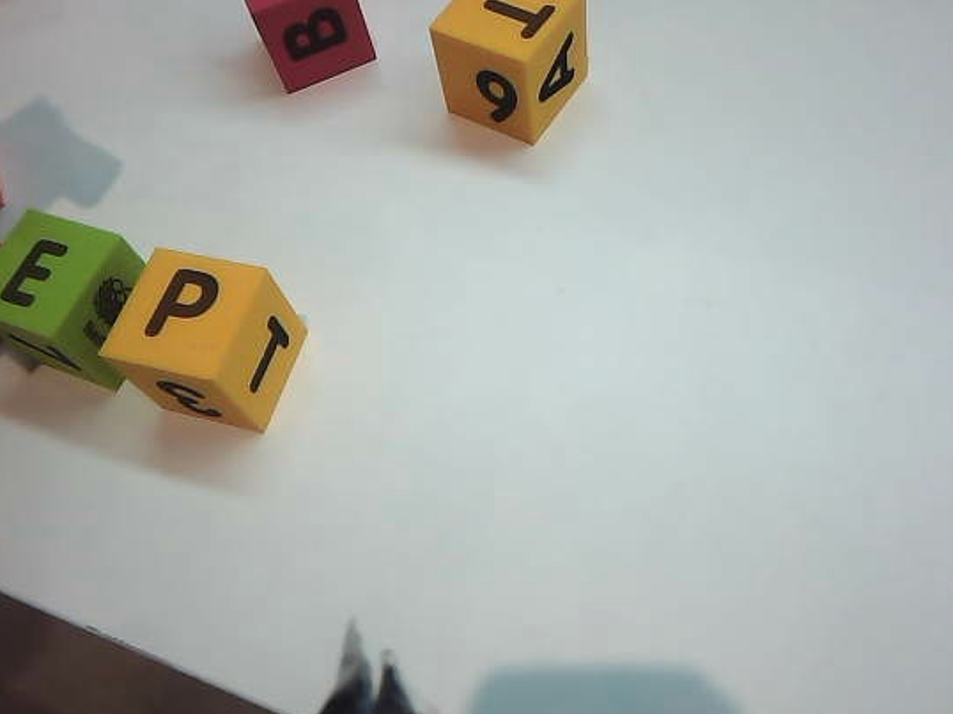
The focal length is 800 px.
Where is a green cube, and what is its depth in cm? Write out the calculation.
Location: (50, 279)
Opposite edges: (36, 359), (91, 228)
Apparent span = sqrt((91 - 36)^2 + (359 - 228)^2) = 142 px
Actual span ≈ 6.2 cm
Distance = focal length * actual span / apparent span = 800 * 6.2 / 142 = 34.9 cm
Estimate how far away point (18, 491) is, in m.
0.34
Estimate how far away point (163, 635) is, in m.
0.30
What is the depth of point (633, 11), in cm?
40.7
